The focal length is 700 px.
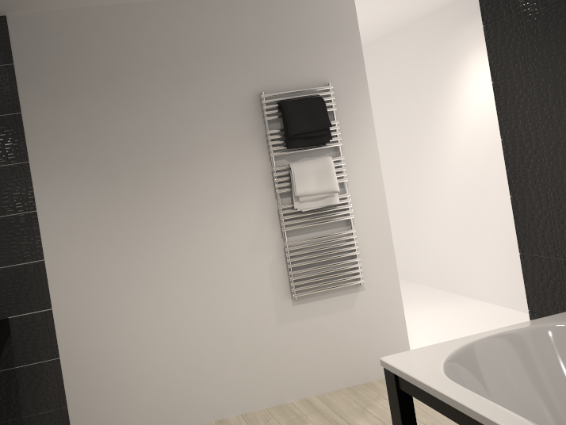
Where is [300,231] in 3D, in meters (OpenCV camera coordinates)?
(0.10, 0.11, 4.39)

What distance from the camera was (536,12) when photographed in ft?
9.90

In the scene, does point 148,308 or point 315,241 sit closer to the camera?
point 148,308

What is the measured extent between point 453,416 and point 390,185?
5303mm

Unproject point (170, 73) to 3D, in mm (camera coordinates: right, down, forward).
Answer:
(-669, -829, 4123)

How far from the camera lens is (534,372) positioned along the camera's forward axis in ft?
9.14

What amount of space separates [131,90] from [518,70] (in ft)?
7.02

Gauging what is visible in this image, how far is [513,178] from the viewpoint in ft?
11.2

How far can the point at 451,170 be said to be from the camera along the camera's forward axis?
625cm

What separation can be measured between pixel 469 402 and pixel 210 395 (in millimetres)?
2361

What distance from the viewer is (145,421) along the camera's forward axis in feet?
13.6

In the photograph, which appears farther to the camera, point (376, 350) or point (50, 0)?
point (376, 350)

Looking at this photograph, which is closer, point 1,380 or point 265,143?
point 1,380

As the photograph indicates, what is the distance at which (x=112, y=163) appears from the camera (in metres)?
4.04

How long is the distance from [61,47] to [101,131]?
53 cm

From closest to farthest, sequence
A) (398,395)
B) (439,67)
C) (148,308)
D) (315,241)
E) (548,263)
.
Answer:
1. (398,395)
2. (548,263)
3. (148,308)
4. (315,241)
5. (439,67)

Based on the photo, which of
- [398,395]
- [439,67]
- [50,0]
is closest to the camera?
[398,395]

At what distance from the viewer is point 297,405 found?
4.33 meters

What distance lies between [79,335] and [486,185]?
11.3 ft

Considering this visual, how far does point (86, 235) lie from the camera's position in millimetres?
4014

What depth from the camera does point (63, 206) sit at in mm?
3972

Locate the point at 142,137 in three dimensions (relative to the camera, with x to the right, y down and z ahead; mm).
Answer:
(-829, -440, 4089)

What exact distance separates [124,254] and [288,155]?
116 centimetres
